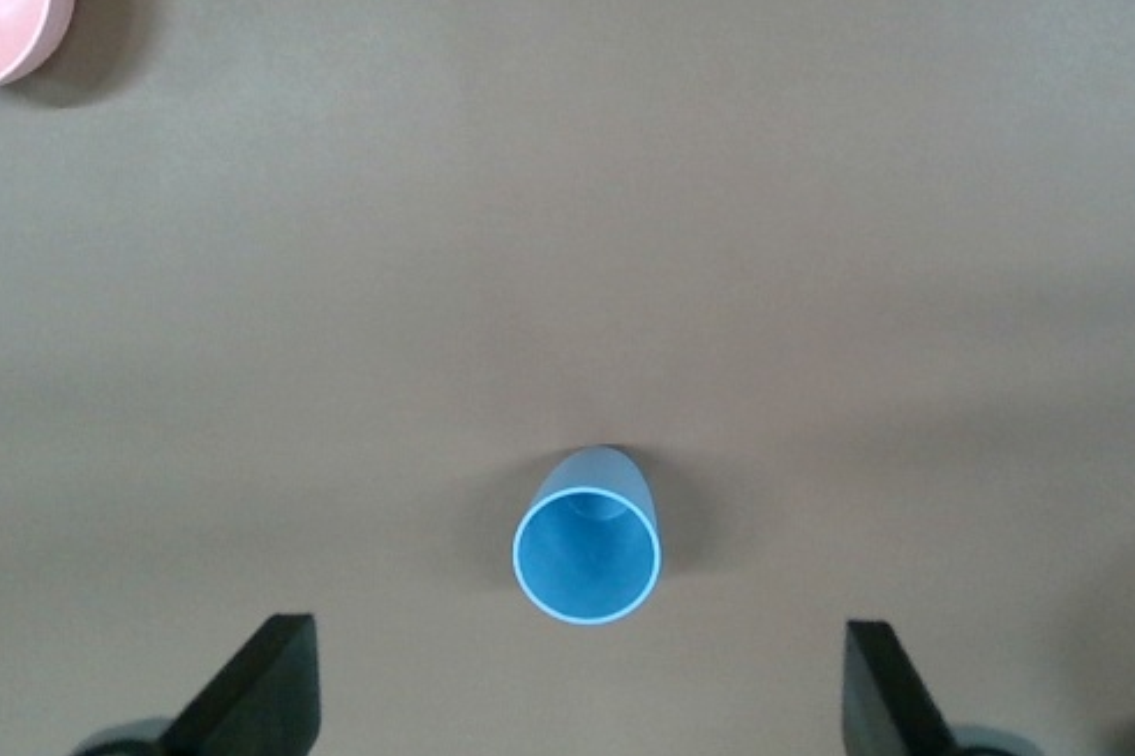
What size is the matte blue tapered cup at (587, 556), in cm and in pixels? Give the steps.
Actual size ≈ 10.4 cm
Edge pixels: (587, 449), (587, 623)
Size in pixels = 623 - 449 = 174 px
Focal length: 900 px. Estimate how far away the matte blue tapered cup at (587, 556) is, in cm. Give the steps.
Distance from the camera = focal length · actual size / size in pixels = 900 · 10.4 / 174 = 53.8 cm
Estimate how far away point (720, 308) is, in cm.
55.1
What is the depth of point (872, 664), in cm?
13.1
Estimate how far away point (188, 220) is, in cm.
54.7
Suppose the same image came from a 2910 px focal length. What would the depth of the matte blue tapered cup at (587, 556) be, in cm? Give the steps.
Distance from the camera = focal length · actual size / size in pixels = 2910 · 10.4 / 174 = 173.9 cm
